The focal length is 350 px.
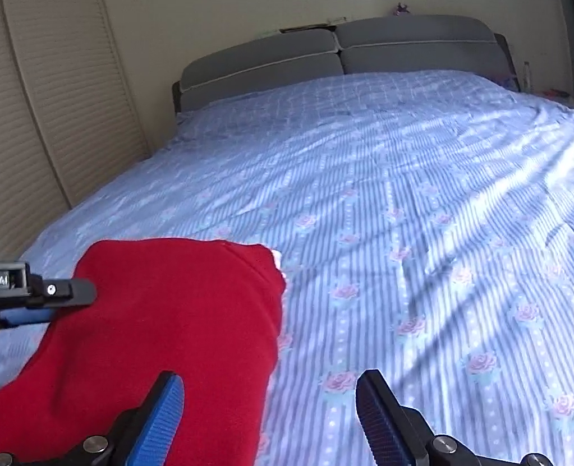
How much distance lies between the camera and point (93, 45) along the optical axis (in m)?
1.690

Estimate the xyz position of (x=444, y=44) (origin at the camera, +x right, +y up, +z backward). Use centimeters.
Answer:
(78.8, 97.7, -141.9)

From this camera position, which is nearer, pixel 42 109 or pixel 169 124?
pixel 42 109

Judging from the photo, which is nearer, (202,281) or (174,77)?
(202,281)

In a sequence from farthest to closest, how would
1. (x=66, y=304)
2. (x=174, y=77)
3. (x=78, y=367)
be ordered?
1. (x=174, y=77)
2. (x=66, y=304)
3. (x=78, y=367)

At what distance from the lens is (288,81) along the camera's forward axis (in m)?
1.601

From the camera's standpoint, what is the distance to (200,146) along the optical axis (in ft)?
3.617

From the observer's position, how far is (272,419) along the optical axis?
190 mm

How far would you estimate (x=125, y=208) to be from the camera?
0.638 m

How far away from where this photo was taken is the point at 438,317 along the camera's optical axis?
8.82 inches

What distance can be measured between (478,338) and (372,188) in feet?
0.838

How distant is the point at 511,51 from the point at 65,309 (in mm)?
2298

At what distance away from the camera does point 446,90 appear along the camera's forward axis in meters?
1.097

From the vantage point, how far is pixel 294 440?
0.175m

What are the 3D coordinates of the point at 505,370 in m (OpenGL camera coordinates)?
(0.140, -0.081, -0.173)

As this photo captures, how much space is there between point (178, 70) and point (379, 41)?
3.996 feet

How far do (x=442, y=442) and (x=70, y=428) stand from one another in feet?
0.533

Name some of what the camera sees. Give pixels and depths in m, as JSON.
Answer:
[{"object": "red garment", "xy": [165, 346], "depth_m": 0.172}, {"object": "grey headboard", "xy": [339, 49], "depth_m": 1.587}, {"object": "sheet", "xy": [490, 290], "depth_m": 0.231}]
